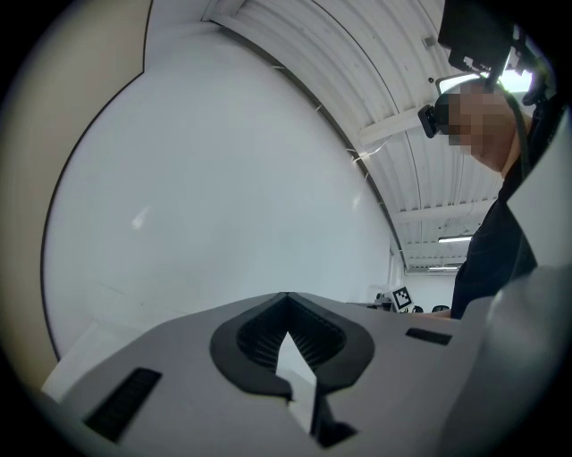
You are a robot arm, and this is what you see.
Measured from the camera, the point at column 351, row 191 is 135.1 centimetres away.
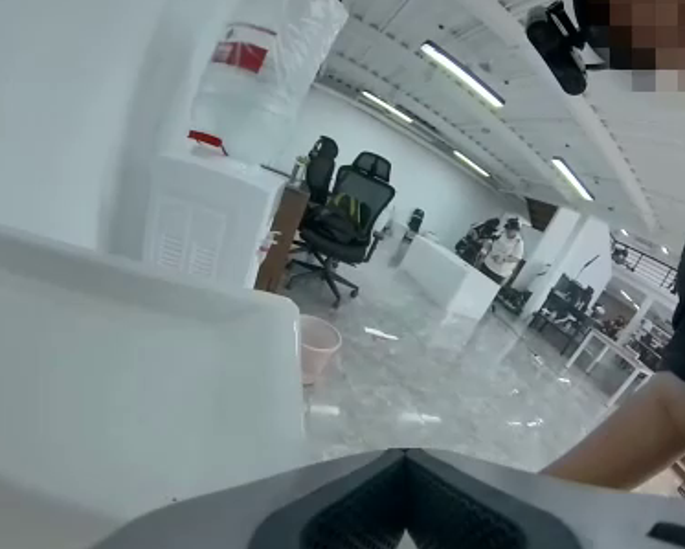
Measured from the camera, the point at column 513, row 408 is 195.4 centimetres away.
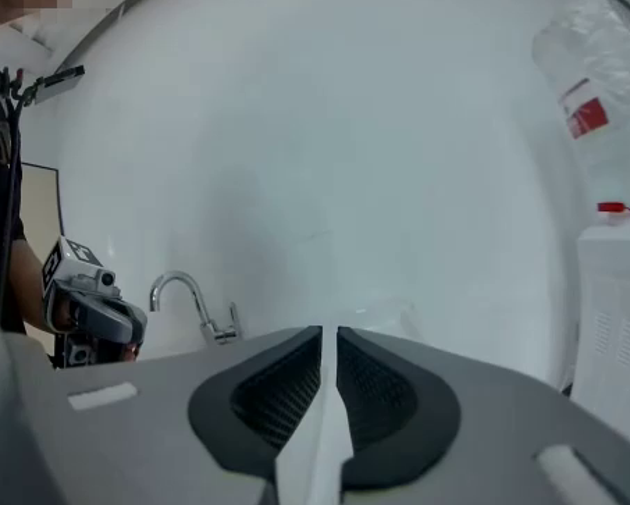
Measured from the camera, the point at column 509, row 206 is 43.9 centimetres away.
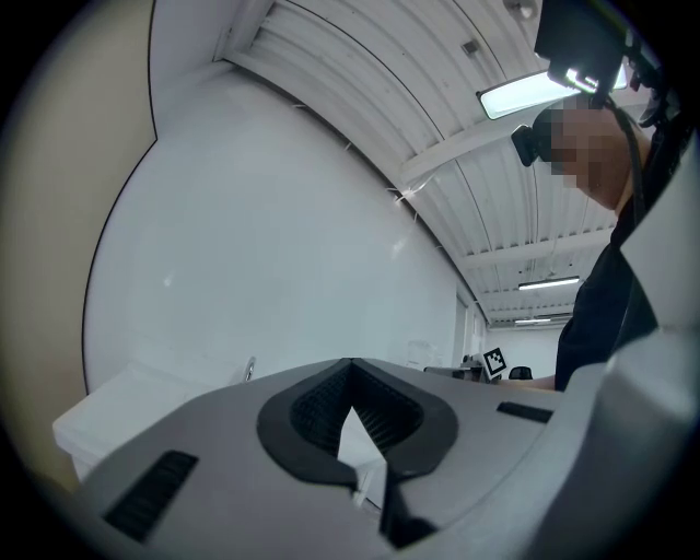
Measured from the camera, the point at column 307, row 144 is 104.7 centimetres away.
